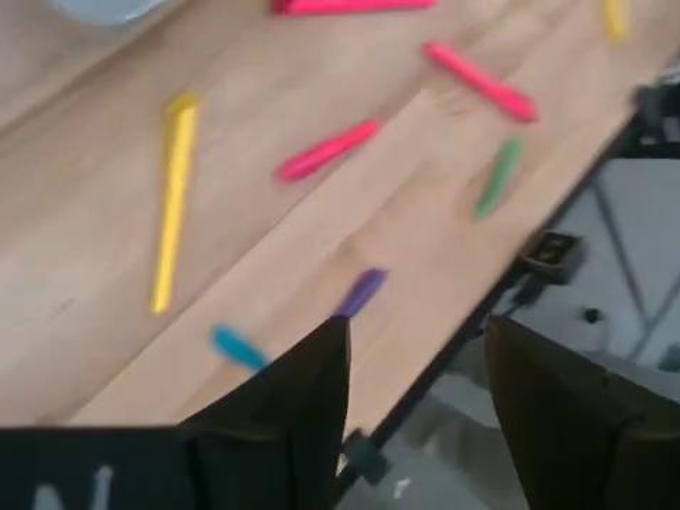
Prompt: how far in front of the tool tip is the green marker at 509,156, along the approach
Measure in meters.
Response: Around 0.350 meters

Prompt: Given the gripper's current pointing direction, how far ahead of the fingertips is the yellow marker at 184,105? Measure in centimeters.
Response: Around 19.3 centimeters

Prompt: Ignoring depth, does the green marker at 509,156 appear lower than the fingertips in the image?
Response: No

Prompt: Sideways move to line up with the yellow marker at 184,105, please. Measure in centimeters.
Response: 12.8 centimeters left

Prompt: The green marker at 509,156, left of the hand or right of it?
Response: Right

